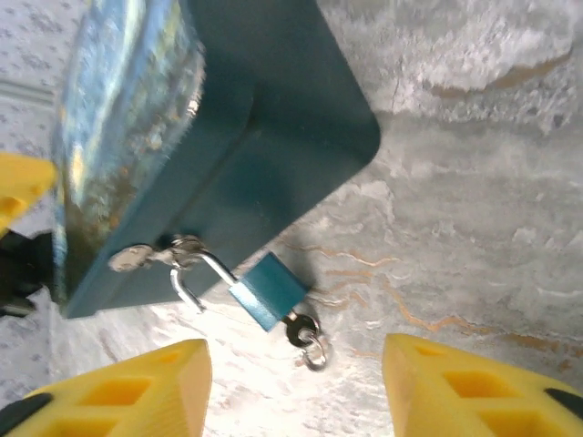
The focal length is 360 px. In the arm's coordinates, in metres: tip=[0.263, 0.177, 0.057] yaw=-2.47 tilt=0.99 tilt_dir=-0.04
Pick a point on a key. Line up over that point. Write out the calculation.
Key: at (300, 329)
Where the gripper would land: (393, 330)
Gap right in the picture ≈ -0.042 m
Gap up in the picture ≈ -0.004 m
Picture right, in the arm's axes = (cos(yaw), sin(yaw)) = (cos(-2.47), sin(-2.47)) = (-0.783, -0.622)
Picture up, in the arm's axes = (-sin(yaw), cos(yaw)) = (0.622, -0.783)
Move = gap right × picture right + gap up × picture up = -0.042 × (-0.783, -0.622) + (-0.004) × (0.622, -0.783) = (0.030, 0.029) m
Target = tip + move = (0.263, 0.177) + (0.030, 0.029) = (0.293, 0.206) m
Distance to move = √(0.030² + 0.029²) = 0.042 m
Lined up already (within 0.02 m)? 0.042 ≥ 0.02, so no
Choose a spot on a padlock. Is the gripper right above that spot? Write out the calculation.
Padlock: at (266, 289)
Where the gripper would land: (393, 330)
Gap right in the picture ≈ -0.043 m
Gap up in the picture ≈ 0.013 m
Picture right, in the arm's axes = (cos(yaw), sin(yaw)) = (cos(-2.47), sin(-2.47)) = (-0.783, -0.622)
Picture up, in the arm's axes = (-sin(yaw), cos(yaw)) = (0.622, -0.783)
Move = gap right × picture right + gap up × picture up = -0.043 × (-0.783, -0.622) + 0.013 × (0.622, -0.783) = (0.042, 0.017) m
Target = tip + move = (0.263, 0.177) + (0.042, 0.017) = (0.305, 0.194) m
Distance to move = √(0.042² + 0.017²) = 0.045 m
Lined up (within 0.02 m)? 0.045 ≥ 0.02, so no
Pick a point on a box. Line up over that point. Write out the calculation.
Box: at (274, 109)
Where the gripper would land: (393, 330)
Gap right in the picture ≈ 0.003 m
Gap up in the picture ≈ 0.064 m
Picture right, in the arm's axes = (cos(yaw), sin(yaw)) = (cos(-2.47), sin(-2.47)) = (-0.783, -0.622)
Picture up, in the arm's axes = (-sin(yaw), cos(yaw)) = (0.622, -0.783)
Move = gap right × picture right + gap up × picture up = 0.003 × (-0.783, -0.622) + 0.064 × (0.622, -0.783) = (0.037, -0.052) m
Target = tip + move = (0.263, 0.177) + (0.037, -0.052) = (0.300, 0.125) m
Distance to move = √(0.037² + (-0.052)²) = 0.064 m
Lined up already (within 0.02 m)? 0.064 ≥ 0.02, so no
